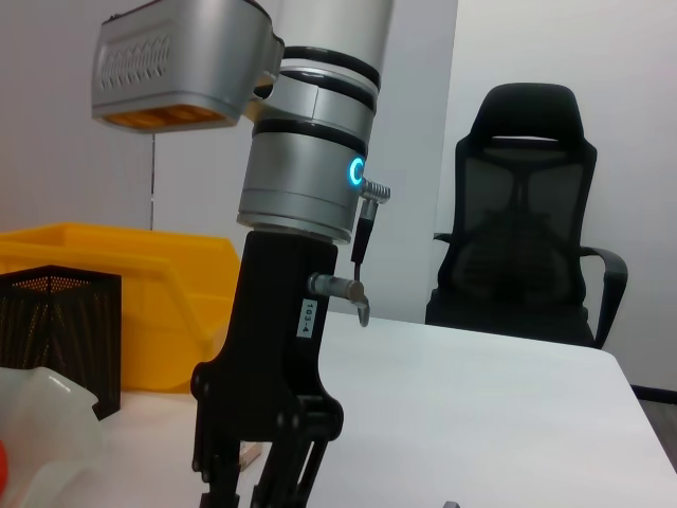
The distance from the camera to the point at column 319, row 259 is 29.0 centimeters.
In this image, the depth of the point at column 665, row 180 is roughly 234.6 centimeters.
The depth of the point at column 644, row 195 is 236.7 centimeters.
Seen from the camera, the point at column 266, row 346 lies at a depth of 28.2 centimeters.
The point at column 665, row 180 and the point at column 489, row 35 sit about 82.4 centimeters from each other.
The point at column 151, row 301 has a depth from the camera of 52.7 centimeters.
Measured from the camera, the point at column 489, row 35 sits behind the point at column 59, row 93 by 162.9 centimeters.
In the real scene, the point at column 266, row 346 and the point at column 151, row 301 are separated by 27.3 centimeters, point to point.
